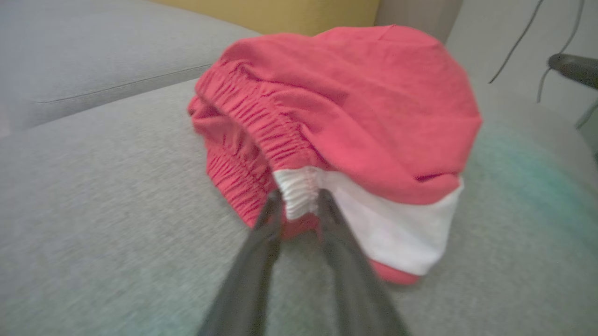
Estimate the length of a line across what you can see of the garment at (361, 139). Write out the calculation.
Real span ≈ 14.0 cm
Edges: (202, 76), (460, 178)
Span in the image = √((460 - 202)² + (178 - 76)²) = 277 px
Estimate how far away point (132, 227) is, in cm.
11.2
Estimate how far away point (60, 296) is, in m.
0.087
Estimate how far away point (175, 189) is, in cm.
13.2
